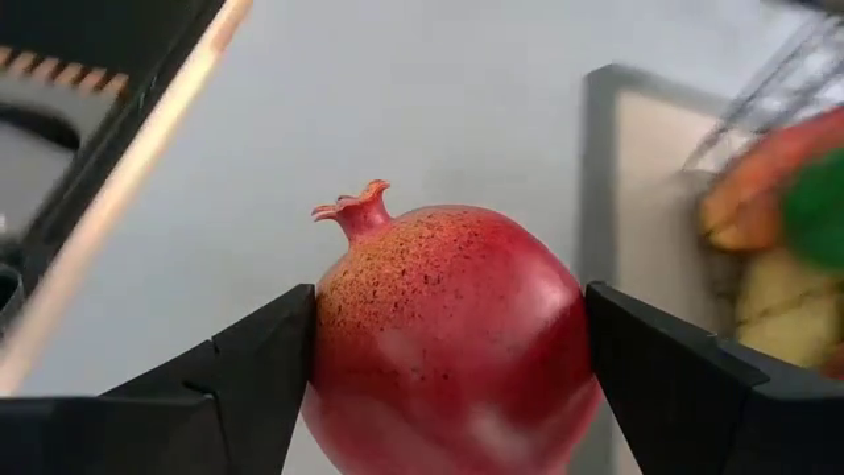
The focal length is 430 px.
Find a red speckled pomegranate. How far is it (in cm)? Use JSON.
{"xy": [449, 345], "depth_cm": 8.3}
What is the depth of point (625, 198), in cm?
26.7
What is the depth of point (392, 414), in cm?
8.4
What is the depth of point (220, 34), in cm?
27.1
